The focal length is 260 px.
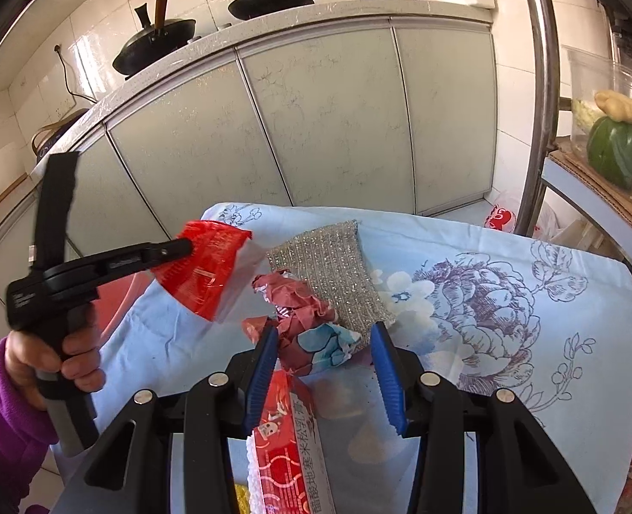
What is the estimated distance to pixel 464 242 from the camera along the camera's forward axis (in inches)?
7.70

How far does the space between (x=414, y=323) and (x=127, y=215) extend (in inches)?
32.11

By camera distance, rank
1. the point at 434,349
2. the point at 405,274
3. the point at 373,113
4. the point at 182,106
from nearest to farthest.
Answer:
the point at 434,349 < the point at 405,274 < the point at 182,106 < the point at 373,113

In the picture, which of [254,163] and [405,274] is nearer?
[405,274]

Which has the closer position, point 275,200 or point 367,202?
point 275,200

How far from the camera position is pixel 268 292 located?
14.3 cm

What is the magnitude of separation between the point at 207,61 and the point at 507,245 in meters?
0.669

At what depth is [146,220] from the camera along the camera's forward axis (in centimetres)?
67.2

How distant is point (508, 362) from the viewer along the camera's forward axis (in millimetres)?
131

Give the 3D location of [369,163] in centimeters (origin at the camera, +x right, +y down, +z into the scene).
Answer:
(15.5, -27.3, 72.1)

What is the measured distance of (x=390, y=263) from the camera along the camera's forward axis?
8.54 inches

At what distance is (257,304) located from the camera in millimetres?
228

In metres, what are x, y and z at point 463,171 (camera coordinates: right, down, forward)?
(0.521, -0.308, 0.796)

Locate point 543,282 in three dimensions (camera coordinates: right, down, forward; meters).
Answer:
(0.171, 0.018, 0.142)

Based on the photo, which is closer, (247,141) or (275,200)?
(247,141)

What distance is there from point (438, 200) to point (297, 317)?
89.2cm

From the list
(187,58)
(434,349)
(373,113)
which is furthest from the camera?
(373,113)

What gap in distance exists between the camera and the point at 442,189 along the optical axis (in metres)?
0.833

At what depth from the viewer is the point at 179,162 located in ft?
1.962

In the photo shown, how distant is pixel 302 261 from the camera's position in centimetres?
23.0

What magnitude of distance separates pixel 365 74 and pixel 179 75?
0.460 m

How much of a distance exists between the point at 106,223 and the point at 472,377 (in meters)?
0.931

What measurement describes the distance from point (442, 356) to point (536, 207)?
1.103ft
